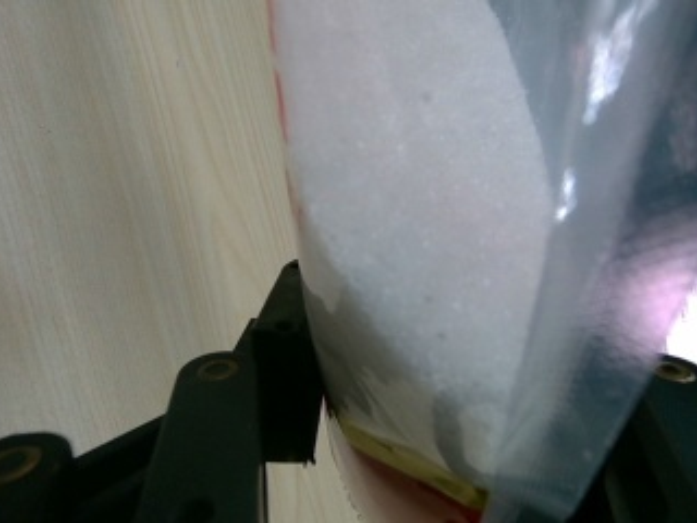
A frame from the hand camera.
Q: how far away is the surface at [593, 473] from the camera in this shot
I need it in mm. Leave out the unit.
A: 64
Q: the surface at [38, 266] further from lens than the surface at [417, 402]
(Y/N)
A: Y.
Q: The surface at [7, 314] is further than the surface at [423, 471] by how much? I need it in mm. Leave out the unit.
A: 96
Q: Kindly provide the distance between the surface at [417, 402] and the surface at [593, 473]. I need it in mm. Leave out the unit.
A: 26
